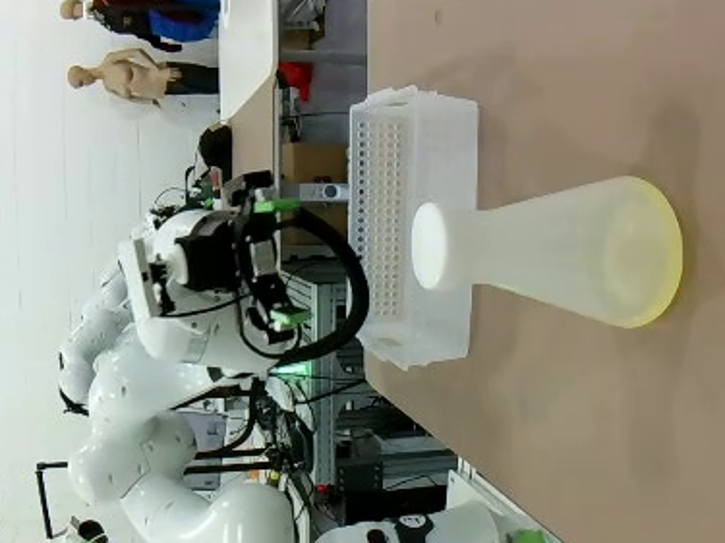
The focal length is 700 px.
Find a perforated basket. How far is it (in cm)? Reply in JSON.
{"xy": [430, 172], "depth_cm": 66.0}
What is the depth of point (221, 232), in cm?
64.2
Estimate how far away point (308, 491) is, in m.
2.181
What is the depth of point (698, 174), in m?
0.379
